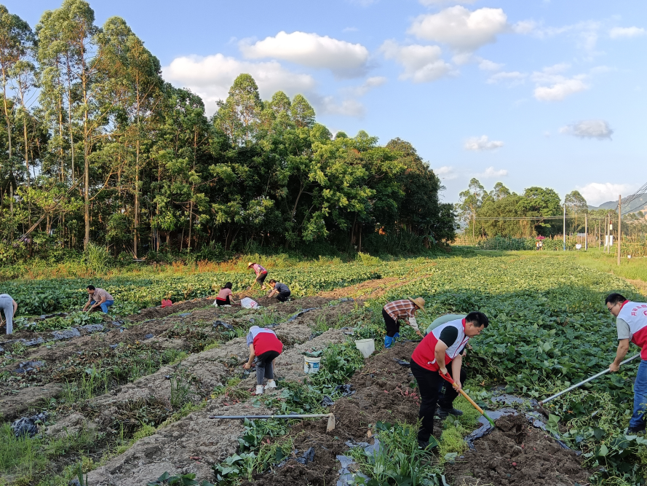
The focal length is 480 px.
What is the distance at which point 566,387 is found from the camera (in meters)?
6.26

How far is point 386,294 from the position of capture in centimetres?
1357

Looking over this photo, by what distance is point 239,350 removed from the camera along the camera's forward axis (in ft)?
29.0

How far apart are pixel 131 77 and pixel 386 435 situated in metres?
23.2

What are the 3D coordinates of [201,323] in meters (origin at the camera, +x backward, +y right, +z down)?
(-10.81, -2.76, 1.82)

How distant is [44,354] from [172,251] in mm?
17884

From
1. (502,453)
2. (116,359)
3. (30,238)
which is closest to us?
(502,453)

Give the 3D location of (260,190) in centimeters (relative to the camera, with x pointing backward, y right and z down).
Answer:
(-2979, -395, -326)

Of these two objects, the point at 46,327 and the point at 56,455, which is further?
the point at 46,327

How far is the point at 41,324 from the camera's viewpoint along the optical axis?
11.1m

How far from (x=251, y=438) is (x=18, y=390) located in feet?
13.1

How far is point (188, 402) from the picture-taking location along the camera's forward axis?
6531mm

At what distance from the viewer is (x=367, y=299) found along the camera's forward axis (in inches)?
547

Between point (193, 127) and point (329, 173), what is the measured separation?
375 inches

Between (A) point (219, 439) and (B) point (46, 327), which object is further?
(B) point (46, 327)

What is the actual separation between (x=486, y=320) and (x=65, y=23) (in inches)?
939

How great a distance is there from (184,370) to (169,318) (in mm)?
4889

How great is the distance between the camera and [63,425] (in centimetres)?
554

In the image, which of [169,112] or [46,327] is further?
[169,112]

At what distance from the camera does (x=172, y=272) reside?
22477 mm

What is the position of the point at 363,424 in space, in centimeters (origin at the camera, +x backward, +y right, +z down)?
(-547, 45, 206)

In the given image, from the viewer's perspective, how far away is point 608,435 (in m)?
5.02

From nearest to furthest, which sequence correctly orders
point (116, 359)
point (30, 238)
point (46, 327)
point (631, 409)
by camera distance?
point (631, 409) < point (116, 359) < point (46, 327) < point (30, 238)
